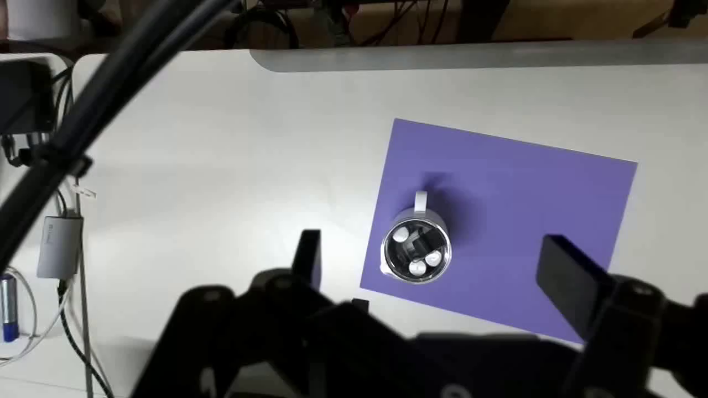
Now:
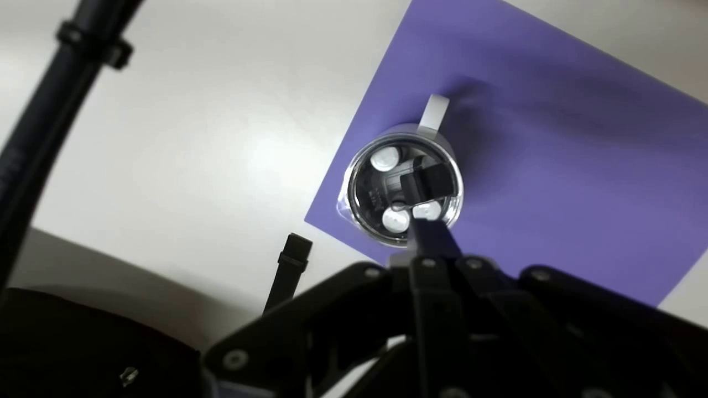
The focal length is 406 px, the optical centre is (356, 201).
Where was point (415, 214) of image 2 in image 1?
[427, 261]
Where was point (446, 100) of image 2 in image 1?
[425, 193]
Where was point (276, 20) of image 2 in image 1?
[313, 169]
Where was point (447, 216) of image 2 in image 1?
[445, 257]
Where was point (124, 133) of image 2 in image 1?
[230, 262]
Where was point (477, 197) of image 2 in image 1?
[465, 241]
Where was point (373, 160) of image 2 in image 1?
[394, 237]
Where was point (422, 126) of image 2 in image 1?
[416, 210]
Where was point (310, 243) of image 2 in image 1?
[367, 301]
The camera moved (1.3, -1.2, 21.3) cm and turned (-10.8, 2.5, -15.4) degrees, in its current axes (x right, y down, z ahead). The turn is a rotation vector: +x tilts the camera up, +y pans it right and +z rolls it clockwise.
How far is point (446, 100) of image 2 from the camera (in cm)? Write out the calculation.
Same point in image 1: (425, 193)
Lens distortion: small
Without the rotation = (425, 193) rotated by (10.8, -2.5, 15.4) degrees = (418, 133)
Parallax in y = 133 - 100 = 33 px
Pixels from centre = 133 - 201 = -68 px
Depth = (focal length * move down - pixels from centre * move ahead) / parallax = (406 * (-1.2) - (-68) * 21.3) / 33 = (-487.2 - (-1448.4)) / 33 = 961.2 / 33 = 29.1 cm
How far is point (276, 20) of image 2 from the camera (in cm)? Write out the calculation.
Same point in image 1: (313, 169)
Lens distortion: small
Without the rotation = (313, 169) rotated by (10.8, -2.5, 15.4) degrees = (314, 77)
Parallax in y = 77 - 20 = 57 px
Pixels from centre = 77 - 201 = -124 px
Depth = (focal length * move down - pixels from centre * move ahead) / parallax = (406 * (-1.2) - (-124) * 21.3) / 57 = (-487.2 - (-2641.2)) / 57 = 2154 / 57 = 37.8 cm
